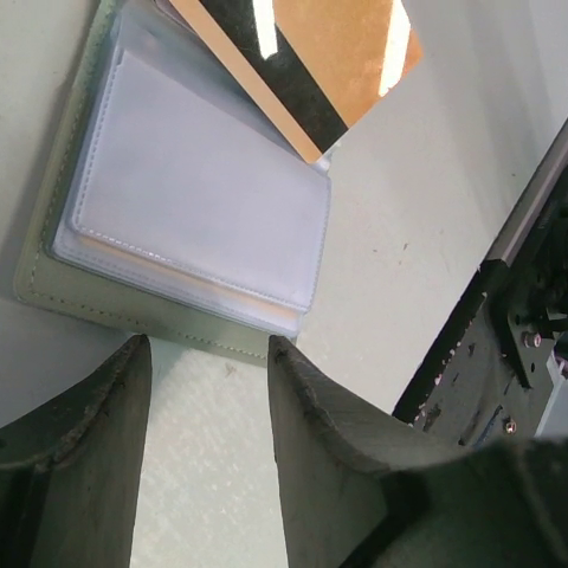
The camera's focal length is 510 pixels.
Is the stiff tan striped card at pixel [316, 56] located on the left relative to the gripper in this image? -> no
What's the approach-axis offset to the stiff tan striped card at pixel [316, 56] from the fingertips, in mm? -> Still 77 mm.
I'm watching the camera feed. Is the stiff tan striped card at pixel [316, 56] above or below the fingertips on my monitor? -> In the image, the stiff tan striped card at pixel [316, 56] is above the fingertips.
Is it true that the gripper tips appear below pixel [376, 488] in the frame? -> No.
